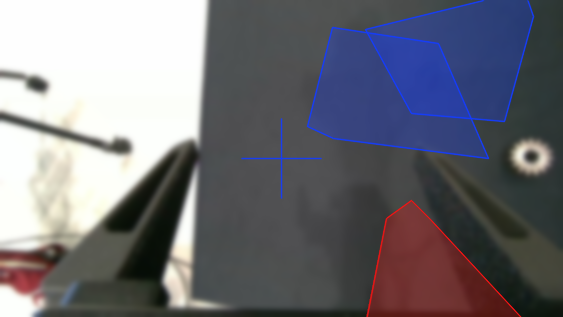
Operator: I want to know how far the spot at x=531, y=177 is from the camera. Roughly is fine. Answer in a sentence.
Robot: It's roughly 35 cm from the lens.
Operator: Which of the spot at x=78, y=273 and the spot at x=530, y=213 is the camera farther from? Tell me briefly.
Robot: The spot at x=530, y=213, I'd say.
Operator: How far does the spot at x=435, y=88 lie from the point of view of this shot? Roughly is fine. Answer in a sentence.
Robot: It's about 39 cm away.
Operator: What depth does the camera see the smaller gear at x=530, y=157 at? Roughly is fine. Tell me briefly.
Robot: Estimated at 34 cm.
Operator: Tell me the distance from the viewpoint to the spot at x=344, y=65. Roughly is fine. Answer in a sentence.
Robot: Its depth is about 42 cm.
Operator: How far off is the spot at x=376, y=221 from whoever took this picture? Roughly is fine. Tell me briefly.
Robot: About 40 cm from the camera.
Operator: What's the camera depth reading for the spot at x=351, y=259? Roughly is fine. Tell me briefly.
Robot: About 40 cm.
